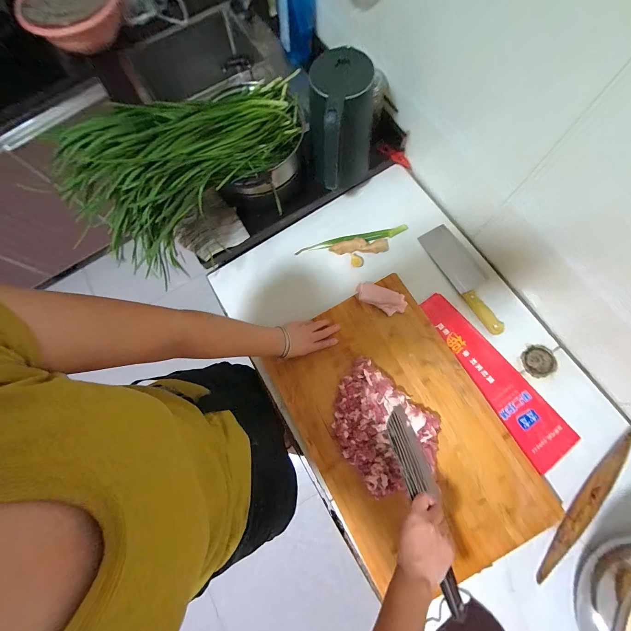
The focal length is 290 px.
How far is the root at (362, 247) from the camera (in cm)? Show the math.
Endpoints: (329, 247), (388, 245)
Physical size ~ 14.7 cm
Size in pixels = sqrt((388 - 329)**2 + (247 - 245)**2) = 59 px
Depth = focal length * physical size / size in pixels = 290 * 14.7 / 59 = 72.3 cm
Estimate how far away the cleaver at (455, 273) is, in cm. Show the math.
Endpoints: (428, 231), (504, 328)
Physical size ~ 28.8 cm
Size in pixels = sqrt((504 - 428)**2 + (328 - 231)**2) = 123 px
Depth = focal length * physical size / size in pixels = 290 * 28.8 / 123 = 67.9 cm
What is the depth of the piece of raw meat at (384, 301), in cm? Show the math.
Endpoints: (356, 288), (405, 309)
Physical size ~ 12.0 cm
Size in pixels = sqrt((405 - 356)**2 + (309 - 288)**2) = 53 px
Depth = focal length * physical size / size in pixels = 290 * 12.0 / 53 = 65.7 cm
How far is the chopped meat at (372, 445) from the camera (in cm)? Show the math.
Endpoints: (336, 393), (433, 472)
Physical size ~ 24.8 cm
Size in pixels = sqrt((433 - 336)**2 + (472 - 393)**2) = 125 px
Depth = focal length * physical size / size in pixels = 290 * 24.8 / 125 = 57.5 cm
